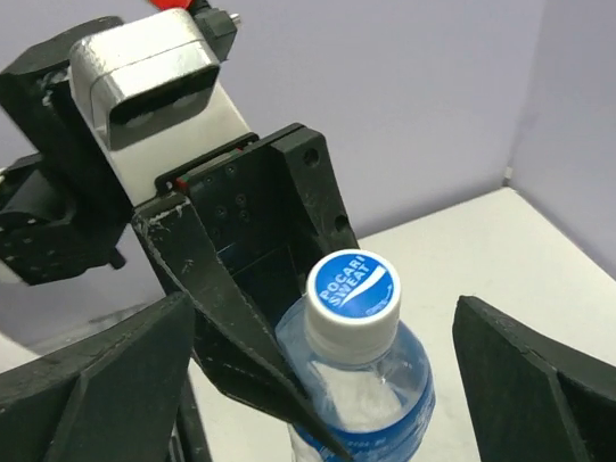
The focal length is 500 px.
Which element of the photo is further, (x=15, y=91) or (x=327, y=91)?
(x=327, y=91)

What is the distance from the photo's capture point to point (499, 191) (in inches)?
39.07

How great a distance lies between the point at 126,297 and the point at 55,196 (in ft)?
1.902

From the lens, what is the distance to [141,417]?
108mm

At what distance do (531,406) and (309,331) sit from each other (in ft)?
0.276

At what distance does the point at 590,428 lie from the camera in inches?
2.70

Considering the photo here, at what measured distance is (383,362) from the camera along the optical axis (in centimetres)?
17.0

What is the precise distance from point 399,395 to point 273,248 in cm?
8.6

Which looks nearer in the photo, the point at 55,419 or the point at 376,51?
the point at 55,419

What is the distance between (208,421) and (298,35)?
542 mm

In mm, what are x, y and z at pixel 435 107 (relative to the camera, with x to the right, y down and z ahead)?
(214, -206, 818)

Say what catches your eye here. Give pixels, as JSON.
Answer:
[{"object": "clear blue-labelled plastic bottle", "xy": [366, 412]}]

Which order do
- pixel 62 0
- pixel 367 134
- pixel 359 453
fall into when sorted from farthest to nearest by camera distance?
1. pixel 367 134
2. pixel 62 0
3. pixel 359 453

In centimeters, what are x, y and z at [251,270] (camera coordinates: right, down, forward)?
(-2.5, 1.8, 22.3)

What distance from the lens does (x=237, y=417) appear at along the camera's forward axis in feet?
2.281

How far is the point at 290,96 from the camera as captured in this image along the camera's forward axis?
70.7cm

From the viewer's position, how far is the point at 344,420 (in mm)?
185

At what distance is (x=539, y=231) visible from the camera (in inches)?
35.57
